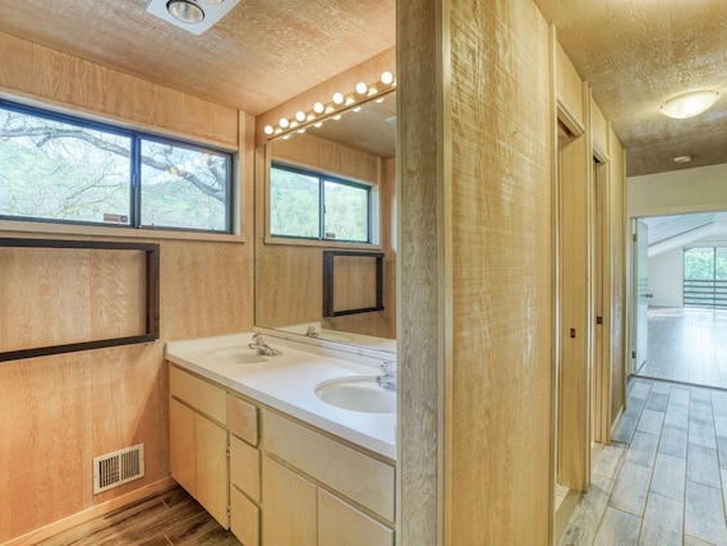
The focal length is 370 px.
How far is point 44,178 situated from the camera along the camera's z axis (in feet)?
6.36

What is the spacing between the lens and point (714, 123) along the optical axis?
2.70m

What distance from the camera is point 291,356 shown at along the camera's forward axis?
89.9 inches

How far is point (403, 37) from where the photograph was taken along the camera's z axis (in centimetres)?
98

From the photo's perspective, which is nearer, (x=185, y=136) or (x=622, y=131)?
(x=185, y=136)

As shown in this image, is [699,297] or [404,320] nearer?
[404,320]

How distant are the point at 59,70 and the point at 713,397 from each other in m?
5.84

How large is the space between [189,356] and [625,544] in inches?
98.3

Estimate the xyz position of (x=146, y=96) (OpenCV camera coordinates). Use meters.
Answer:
(-1.28, -1.04, 2.22)

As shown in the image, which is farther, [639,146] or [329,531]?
[639,146]

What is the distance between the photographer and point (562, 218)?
220 cm

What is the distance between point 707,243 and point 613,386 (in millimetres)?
11060

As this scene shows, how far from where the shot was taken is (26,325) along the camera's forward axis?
186 centimetres

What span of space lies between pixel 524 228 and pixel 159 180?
213 centimetres

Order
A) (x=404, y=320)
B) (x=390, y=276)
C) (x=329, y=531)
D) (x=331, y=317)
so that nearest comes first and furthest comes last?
(x=404, y=320) → (x=329, y=531) → (x=390, y=276) → (x=331, y=317)

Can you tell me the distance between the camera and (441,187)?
927 millimetres

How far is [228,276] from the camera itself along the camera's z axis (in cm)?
260

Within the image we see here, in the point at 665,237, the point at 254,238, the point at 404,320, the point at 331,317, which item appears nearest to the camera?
the point at 404,320

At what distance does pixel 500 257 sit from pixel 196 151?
85.8 inches

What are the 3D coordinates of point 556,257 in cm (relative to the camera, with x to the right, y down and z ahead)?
(85, -7, 163)

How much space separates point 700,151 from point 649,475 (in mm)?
2880

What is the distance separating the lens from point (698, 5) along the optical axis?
1443 millimetres

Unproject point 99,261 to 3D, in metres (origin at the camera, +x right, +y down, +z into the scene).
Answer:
(-1.45, -0.06, 2.08)
